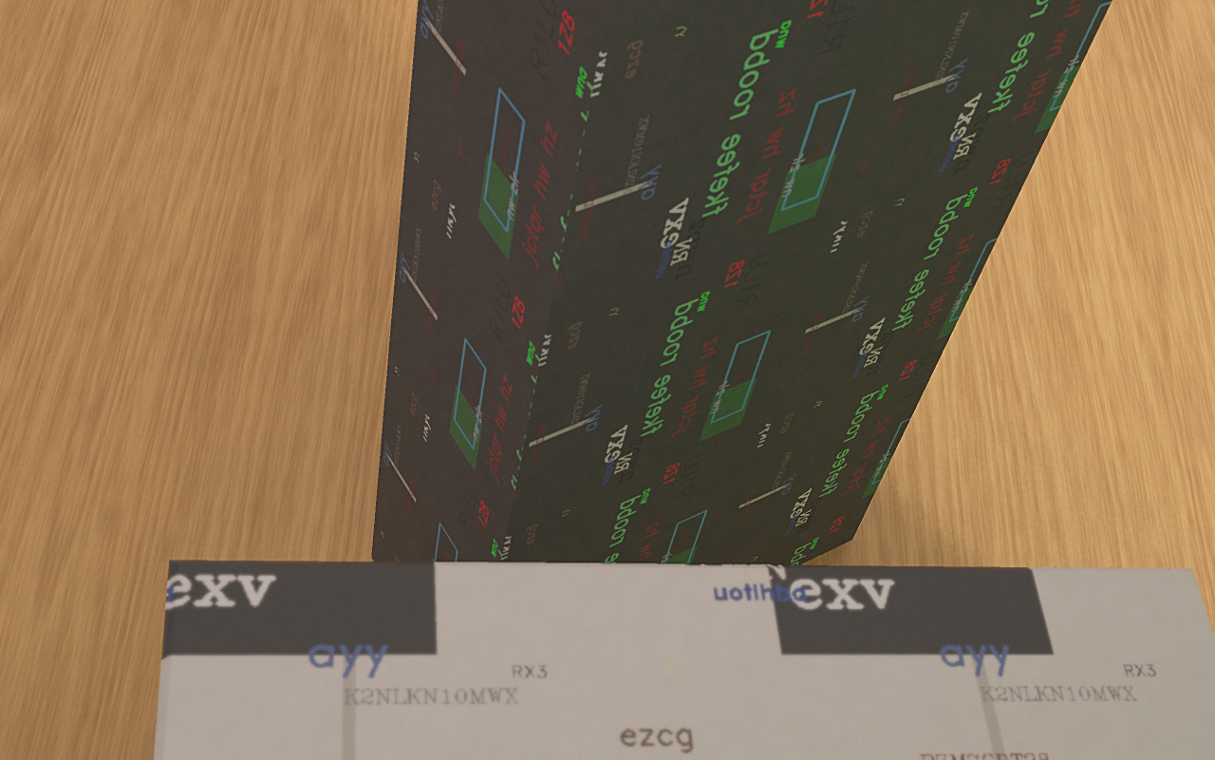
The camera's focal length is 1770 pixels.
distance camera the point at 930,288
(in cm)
28.9
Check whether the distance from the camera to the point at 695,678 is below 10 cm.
no
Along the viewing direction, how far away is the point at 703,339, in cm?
26.0
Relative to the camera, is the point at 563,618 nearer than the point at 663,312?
yes
